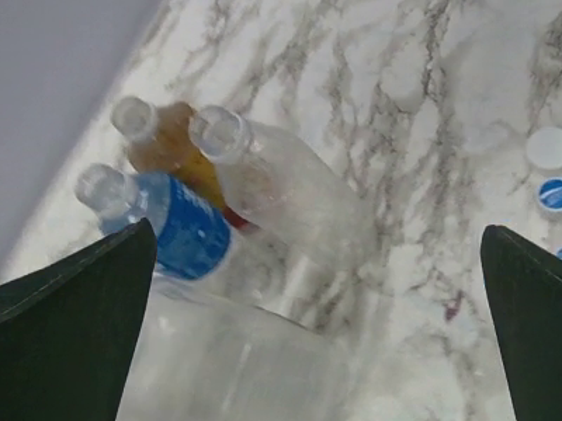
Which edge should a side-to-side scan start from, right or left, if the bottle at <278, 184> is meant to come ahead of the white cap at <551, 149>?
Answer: left
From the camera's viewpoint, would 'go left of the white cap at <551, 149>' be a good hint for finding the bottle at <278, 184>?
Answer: yes
